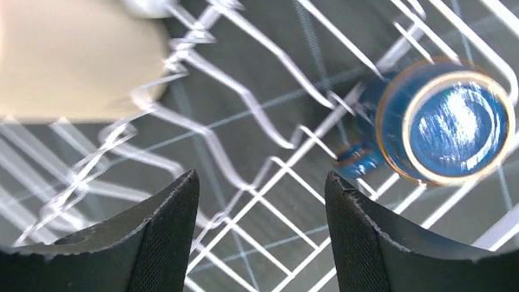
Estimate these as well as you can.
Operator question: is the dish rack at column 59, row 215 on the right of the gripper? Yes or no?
no

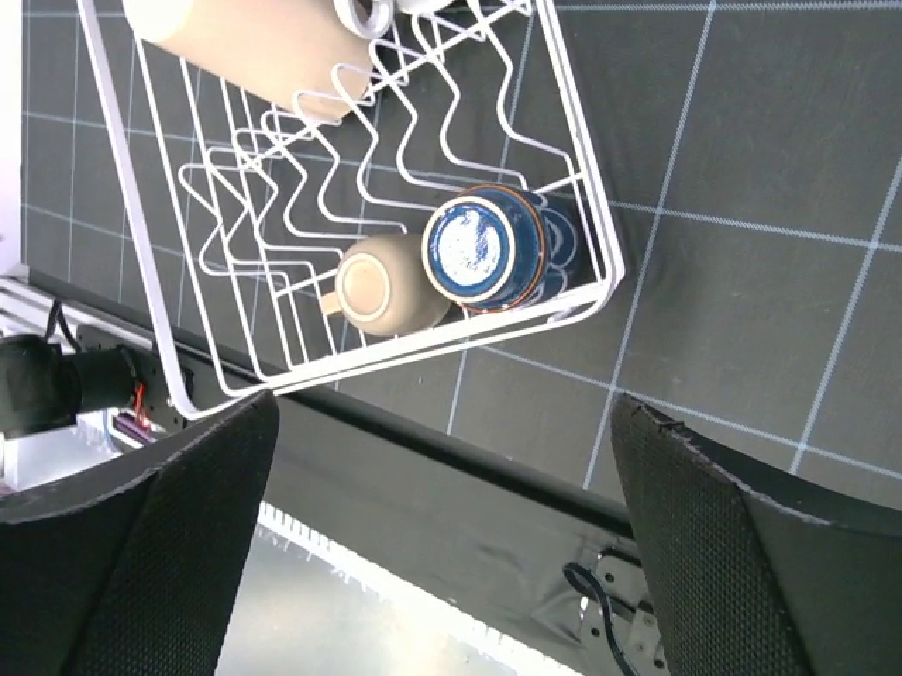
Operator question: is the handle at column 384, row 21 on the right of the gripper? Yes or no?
no

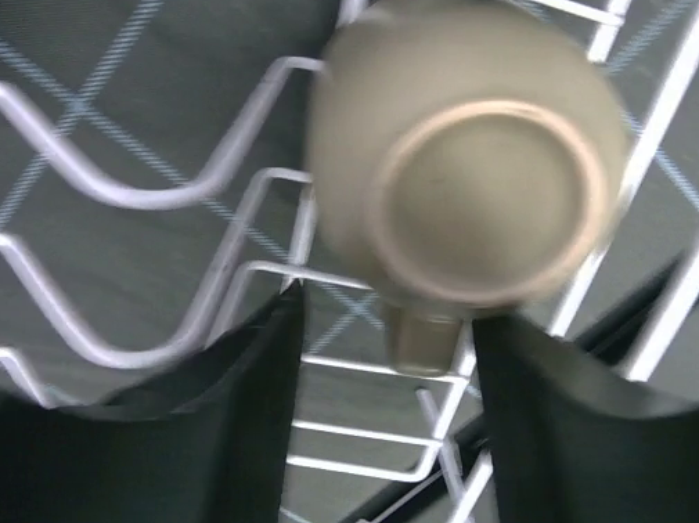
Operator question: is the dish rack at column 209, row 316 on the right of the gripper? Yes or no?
no

